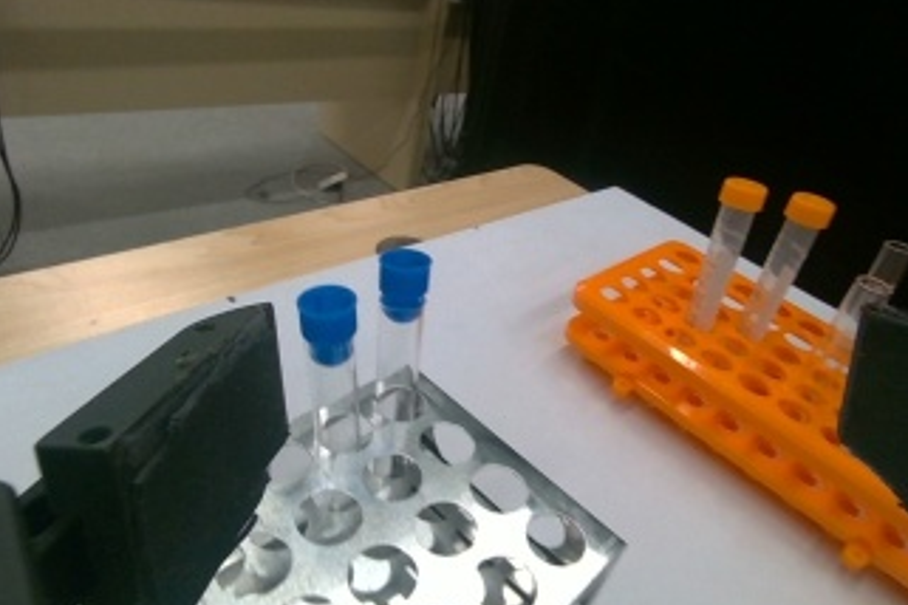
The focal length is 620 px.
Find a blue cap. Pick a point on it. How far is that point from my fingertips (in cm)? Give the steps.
Where the fingertips would meet: pixel (551, 330), depth ≈ 11.2 cm
Blue cap: pixel (323, 301), depth ≈ 17.0 cm
Forward = object depth − fingertip depth = 17.0 − 11.2 = 5.8 cm
Right of the fingertips ≈ -5.8 cm
Down from the fingertips ≈ -0.7 cm
Straight-line distance = √(forward² + right² + down²) = √(5.8² + (-5.8)² + (-0.7)²) = 8.2 cm
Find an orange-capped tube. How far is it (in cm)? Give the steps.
Position in the image: (807, 210)
Opposite edges: (748, 334), (817, 195)
Size in pixels = √((817 − 748)² + (334 − 195)²) = 155 px
Real size ≈ 8.2 cm
Distance from the camera = focal length × real size / size in pixels = 620 × 8.2 / 155 = 32.8 cm
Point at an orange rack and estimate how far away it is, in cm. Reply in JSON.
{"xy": [751, 397], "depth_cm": 30.2}
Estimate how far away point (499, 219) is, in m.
0.546
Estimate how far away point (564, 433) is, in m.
0.325
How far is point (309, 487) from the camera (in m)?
0.180
